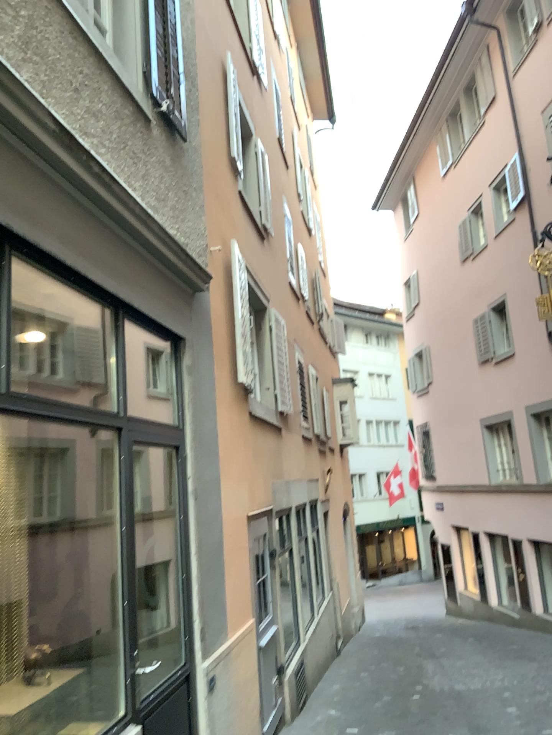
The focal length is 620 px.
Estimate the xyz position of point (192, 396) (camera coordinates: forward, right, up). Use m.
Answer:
(4.72, -0.65, -0.24)

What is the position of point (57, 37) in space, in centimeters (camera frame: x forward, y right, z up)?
(300, -107, 160)

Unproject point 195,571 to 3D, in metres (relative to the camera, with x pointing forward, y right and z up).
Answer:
(4.32, -0.57, -1.44)

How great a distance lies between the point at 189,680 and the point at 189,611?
43 cm

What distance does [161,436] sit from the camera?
3922mm

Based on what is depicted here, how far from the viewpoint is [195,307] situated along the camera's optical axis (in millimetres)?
4723

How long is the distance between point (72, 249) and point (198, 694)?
2.96 m

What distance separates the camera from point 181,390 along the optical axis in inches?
181

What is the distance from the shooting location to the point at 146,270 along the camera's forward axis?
395 centimetres

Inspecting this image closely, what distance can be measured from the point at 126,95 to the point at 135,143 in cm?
30

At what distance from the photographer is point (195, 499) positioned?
453 centimetres

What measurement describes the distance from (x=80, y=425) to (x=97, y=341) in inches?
22.1

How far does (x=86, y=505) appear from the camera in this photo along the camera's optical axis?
4.78 metres

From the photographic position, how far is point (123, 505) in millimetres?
3299

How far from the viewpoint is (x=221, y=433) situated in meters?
4.82

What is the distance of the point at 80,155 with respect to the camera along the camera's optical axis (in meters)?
2.91
